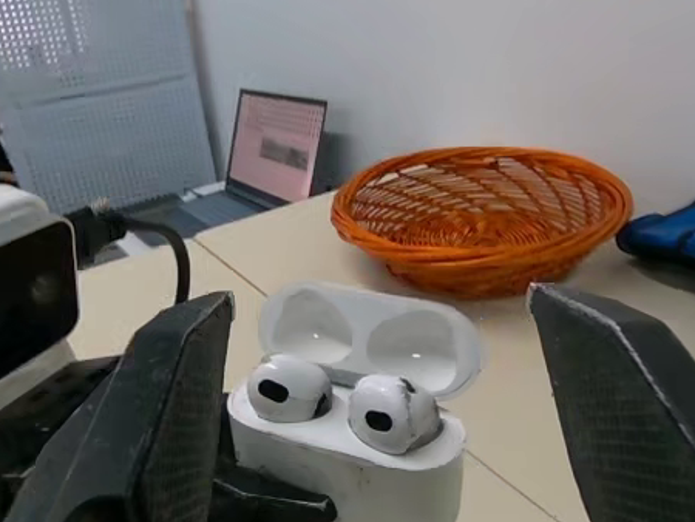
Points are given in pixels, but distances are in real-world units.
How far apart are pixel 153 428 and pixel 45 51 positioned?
1.39 m

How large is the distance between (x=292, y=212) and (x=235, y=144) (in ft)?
1.70

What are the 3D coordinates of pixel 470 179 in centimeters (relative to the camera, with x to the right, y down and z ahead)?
(13.8, -9.1, 68.1)

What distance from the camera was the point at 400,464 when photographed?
4.88 inches

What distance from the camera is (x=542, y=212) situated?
0.64 metres

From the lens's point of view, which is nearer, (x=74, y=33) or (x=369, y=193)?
(x=369, y=193)

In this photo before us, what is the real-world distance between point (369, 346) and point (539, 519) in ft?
0.83

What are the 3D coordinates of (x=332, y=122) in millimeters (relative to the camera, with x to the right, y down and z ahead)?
(-26, -240, 1049)

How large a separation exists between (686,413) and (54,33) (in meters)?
1.41

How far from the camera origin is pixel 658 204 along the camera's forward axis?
2.027 feet

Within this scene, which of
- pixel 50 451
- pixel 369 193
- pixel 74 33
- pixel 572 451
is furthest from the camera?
pixel 74 33

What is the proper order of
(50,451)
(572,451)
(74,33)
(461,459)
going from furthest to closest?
(74,33) → (461,459) → (572,451) → (50,451)

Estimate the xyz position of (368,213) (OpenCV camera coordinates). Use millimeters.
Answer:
(22, -50, 639)

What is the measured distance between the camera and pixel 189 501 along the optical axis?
2.94 inches

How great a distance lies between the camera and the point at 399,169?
675 mm

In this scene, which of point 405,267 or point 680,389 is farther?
point 405,267

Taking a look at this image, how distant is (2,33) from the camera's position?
46.52 inches

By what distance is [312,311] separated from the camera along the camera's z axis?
149 millimetres

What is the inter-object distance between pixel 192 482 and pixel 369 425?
5.7 cm

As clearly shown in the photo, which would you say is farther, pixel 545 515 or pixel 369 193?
pixel 369 193

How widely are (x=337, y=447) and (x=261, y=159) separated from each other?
1050 mm

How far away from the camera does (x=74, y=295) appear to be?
18.6cm

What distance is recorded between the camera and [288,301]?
0.15 metres
